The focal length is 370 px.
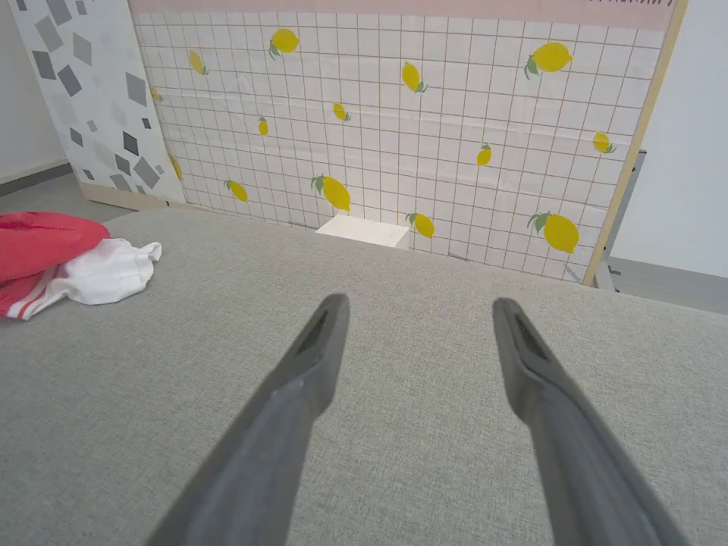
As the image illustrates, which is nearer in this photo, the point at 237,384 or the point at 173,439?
the point at 173,439

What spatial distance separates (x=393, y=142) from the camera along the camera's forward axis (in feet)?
2.943

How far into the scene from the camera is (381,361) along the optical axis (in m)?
0.290

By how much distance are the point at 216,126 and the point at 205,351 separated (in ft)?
3.178

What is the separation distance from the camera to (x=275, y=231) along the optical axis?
1.656 feet

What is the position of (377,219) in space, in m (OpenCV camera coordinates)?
(0.038, -0.146, 1.028)

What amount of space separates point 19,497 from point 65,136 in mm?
1582

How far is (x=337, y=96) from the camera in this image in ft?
2.950

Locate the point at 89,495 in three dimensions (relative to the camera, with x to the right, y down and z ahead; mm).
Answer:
(-154, 126, 220)

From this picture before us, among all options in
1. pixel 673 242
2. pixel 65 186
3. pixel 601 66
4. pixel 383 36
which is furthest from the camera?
pixel 65 186

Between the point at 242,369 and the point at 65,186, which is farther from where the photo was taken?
the point at 65,186

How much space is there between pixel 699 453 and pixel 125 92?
148.2 centimetres

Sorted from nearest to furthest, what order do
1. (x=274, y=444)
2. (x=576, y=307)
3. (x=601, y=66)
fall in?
1. (x=274, y=444)
2. (x=576, y=307)
3. (x=601, y=66)

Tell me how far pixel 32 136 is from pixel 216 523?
225.8 cm

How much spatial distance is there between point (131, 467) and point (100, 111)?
4.571ft

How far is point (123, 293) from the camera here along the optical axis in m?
0.374

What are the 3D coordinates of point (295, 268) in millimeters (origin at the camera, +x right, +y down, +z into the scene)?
(-73, -4, 415)

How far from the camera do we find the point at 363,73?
0.845m

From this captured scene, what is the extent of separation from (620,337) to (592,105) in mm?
578

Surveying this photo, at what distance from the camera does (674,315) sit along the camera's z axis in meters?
0.340

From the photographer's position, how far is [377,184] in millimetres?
973

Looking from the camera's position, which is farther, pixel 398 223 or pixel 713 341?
pixel 398 223

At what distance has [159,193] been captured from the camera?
1353mm
